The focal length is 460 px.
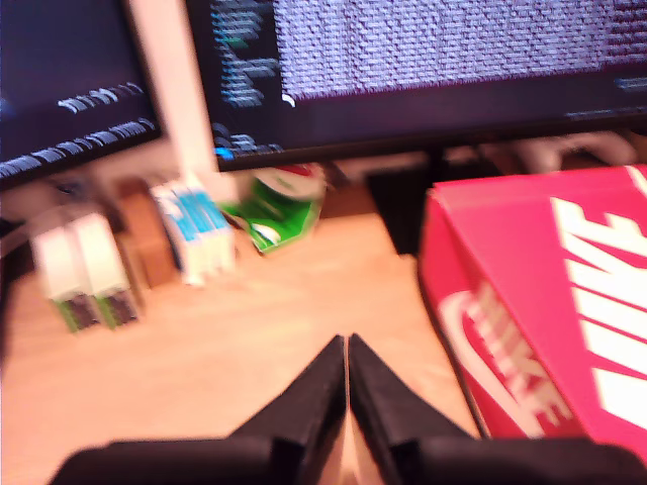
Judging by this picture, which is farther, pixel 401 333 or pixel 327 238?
pixel 327 238

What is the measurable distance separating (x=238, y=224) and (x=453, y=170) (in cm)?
30.6

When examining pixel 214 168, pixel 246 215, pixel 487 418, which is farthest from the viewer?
pixel 246 215

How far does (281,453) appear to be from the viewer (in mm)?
60

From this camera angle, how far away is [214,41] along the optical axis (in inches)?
15.53

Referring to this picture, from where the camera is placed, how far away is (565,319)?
0.298 meters

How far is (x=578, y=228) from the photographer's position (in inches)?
14.95

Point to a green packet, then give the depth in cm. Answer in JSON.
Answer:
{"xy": [282, 206], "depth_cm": 58.9}

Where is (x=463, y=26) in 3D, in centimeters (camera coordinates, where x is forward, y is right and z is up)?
(41.9, 11.7, 20.6)

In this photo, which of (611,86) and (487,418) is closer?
(487,418)

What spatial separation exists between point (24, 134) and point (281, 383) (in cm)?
31.6

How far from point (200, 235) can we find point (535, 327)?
1.115 feet

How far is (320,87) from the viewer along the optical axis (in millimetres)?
429

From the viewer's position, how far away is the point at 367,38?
1.353 ft

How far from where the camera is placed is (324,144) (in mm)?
460

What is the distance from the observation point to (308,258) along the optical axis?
0.547m

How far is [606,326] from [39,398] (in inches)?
17.66

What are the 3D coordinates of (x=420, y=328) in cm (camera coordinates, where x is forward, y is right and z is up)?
(44.8, 8.3, -7.6)
